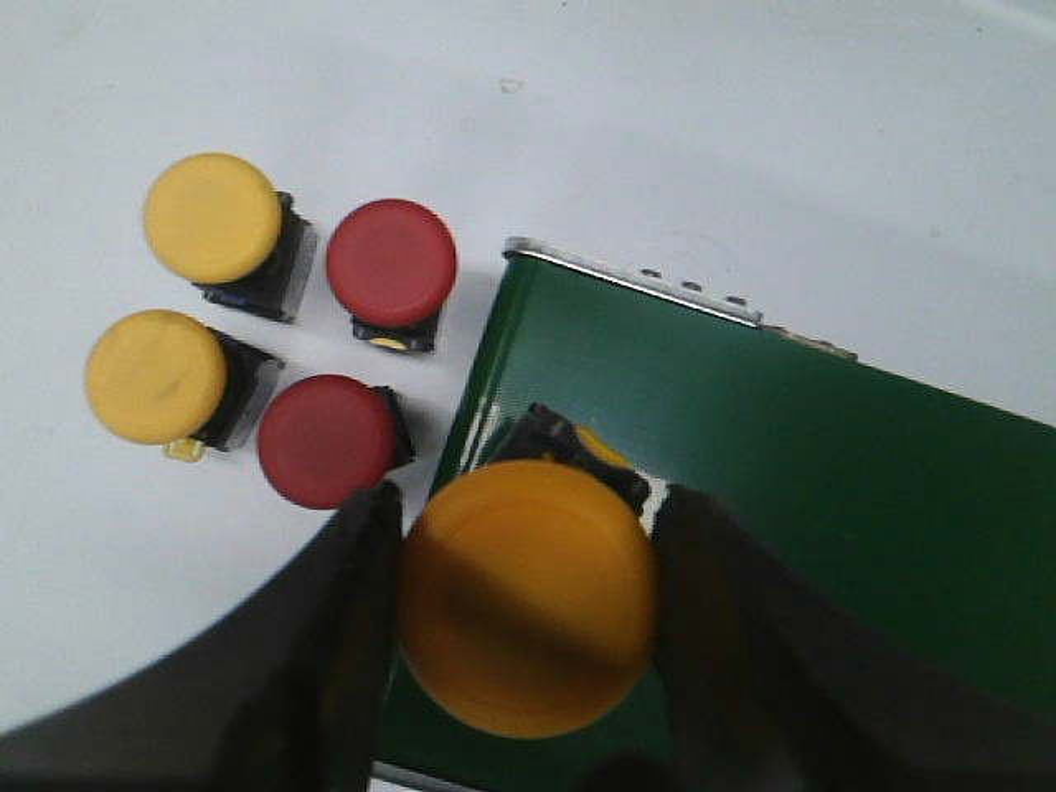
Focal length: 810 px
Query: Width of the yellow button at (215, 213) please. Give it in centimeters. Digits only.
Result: 3.7
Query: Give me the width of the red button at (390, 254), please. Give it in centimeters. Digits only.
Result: 3.7
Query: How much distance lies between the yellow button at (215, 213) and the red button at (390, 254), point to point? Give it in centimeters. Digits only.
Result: 5.1
